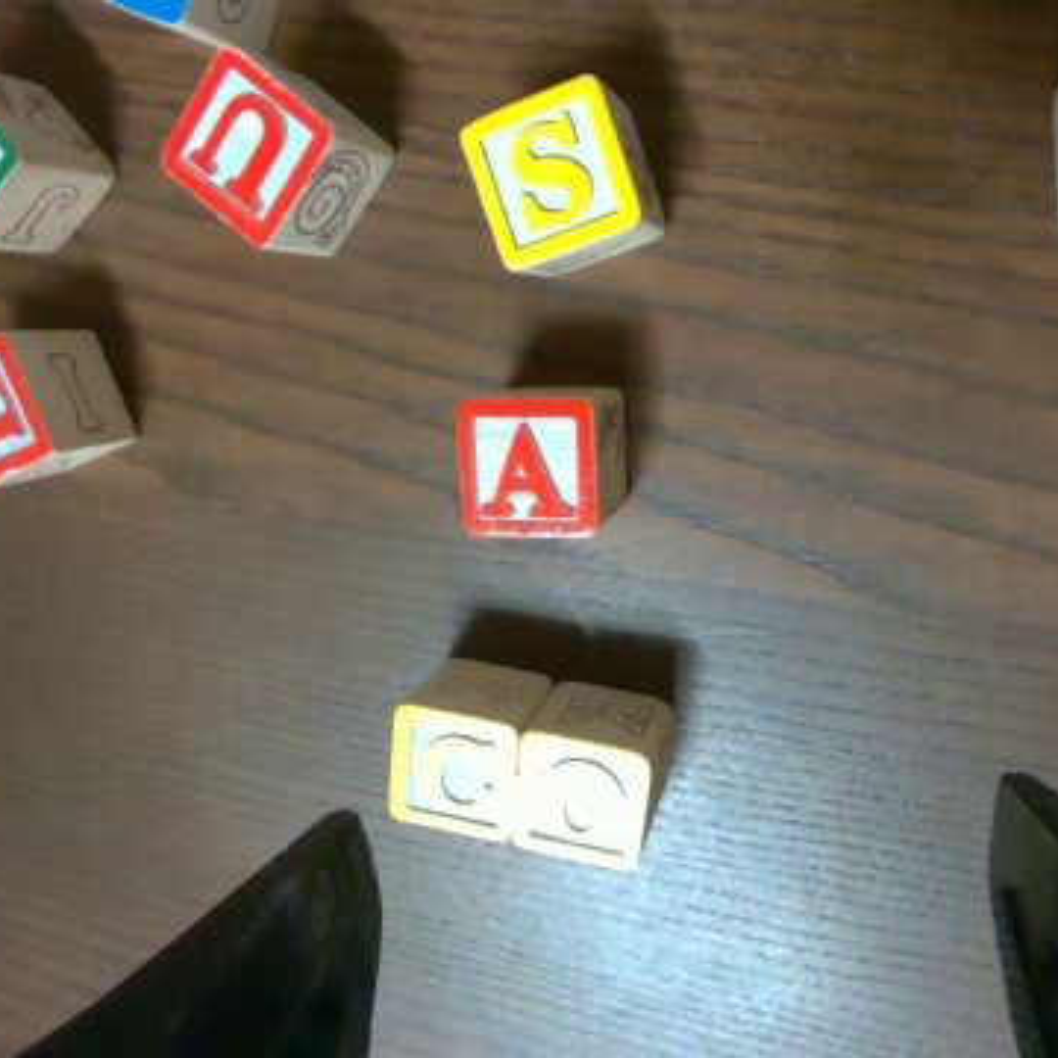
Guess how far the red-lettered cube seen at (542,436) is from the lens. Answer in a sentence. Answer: The scene depth at the red-lettered cube seen at (542,436) is 19.7 cm.
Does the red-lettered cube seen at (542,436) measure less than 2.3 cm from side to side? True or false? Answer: false
